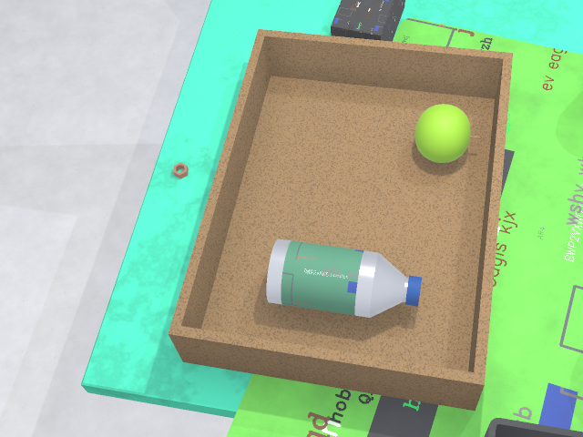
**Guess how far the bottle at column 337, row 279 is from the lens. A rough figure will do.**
814mm

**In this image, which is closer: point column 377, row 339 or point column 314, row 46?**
point column 377, row 339

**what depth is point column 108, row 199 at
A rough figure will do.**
1714mm

